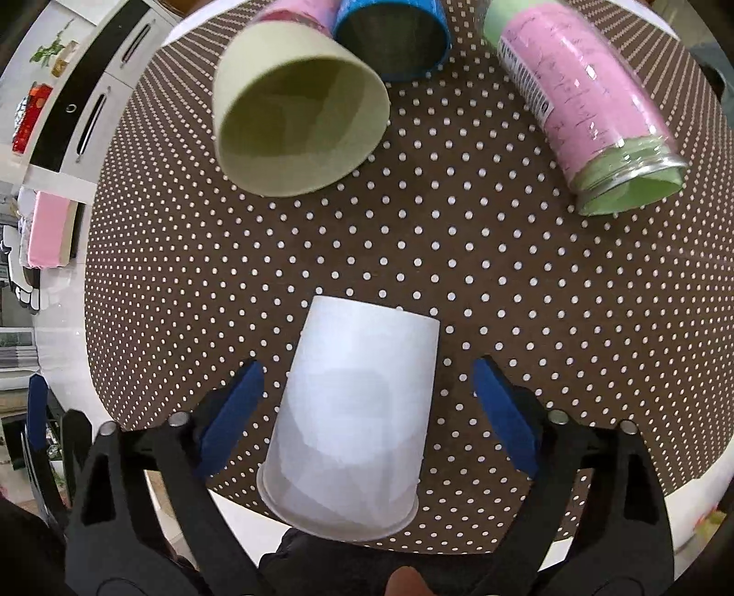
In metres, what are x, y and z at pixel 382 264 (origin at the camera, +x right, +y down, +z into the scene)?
(0.007, -0.010, 0.148)

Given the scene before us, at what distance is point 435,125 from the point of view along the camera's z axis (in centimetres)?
14.4

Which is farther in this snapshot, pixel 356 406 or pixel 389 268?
pixel 389 268

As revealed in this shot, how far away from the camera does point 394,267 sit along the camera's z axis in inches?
5.77

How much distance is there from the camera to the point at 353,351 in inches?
3.67

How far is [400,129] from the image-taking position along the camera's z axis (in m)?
0.149

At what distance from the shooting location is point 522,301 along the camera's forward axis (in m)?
0.131

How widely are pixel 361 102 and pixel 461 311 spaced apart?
0.122 m

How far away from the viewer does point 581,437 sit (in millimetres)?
55

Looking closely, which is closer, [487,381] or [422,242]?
[487,381]

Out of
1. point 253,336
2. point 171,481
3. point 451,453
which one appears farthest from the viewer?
point 253,336

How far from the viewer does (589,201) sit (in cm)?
9.6

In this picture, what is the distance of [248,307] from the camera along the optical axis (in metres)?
0.164

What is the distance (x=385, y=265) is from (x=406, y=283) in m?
0.014

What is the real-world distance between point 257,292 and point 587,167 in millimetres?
188

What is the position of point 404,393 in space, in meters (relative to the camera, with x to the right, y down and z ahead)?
(0.012, 0.038, 0.092)

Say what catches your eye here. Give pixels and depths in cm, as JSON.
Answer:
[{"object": "pale green cup", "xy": [298, 114], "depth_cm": 14.8}, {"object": "white plastic cup", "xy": [353, 421], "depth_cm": 8.5}, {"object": "dotted brown tablecloth", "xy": [458, 274], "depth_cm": 13.9}, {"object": "blue cup", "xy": [394, 41], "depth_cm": 11.1}]

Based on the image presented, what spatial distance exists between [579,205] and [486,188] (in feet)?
0.170
